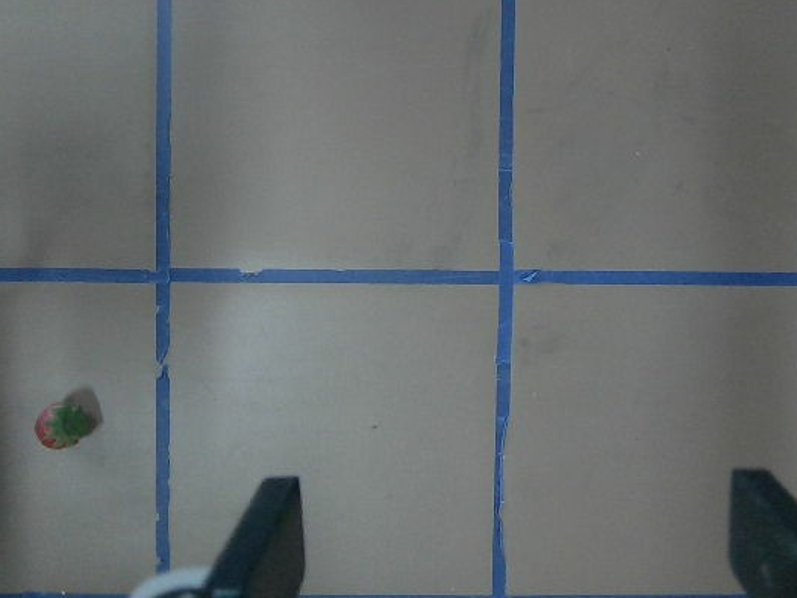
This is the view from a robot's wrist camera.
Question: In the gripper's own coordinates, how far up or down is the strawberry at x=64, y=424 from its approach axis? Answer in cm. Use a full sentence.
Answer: The up/down move of the end effector in its own frame that lines it up with the strawberry at x=64, y=424 is 10.3 centimetres down.

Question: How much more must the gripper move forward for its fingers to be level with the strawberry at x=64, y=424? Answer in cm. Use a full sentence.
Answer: The axial distance from the jaws to the strawberry at x=64, y=424 is 30.6 centimetres.

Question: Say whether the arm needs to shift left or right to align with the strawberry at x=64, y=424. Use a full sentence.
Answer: To line up with the strawberry at x=64, y=424, the gripper must shift left.

